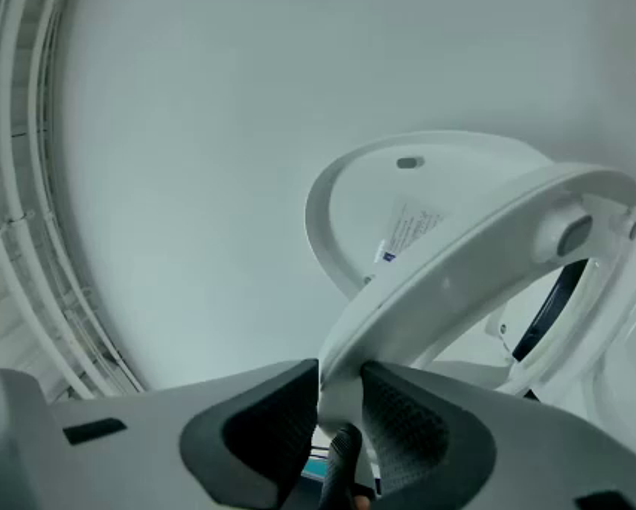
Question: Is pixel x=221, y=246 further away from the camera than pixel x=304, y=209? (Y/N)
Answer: Y

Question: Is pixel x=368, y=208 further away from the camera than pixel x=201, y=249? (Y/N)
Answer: N

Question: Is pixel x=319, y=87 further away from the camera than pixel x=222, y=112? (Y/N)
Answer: N

